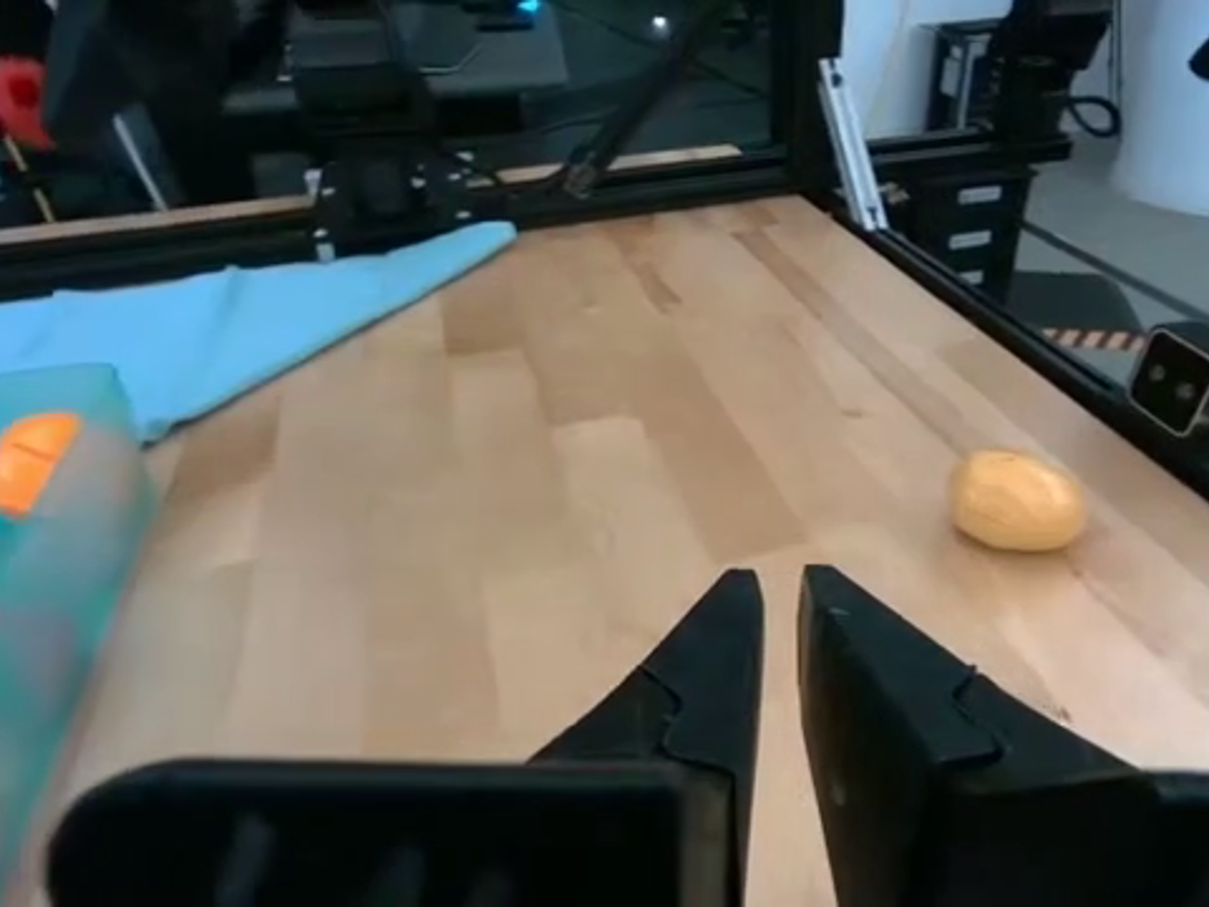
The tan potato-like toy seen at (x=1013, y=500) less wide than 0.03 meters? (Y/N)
N.
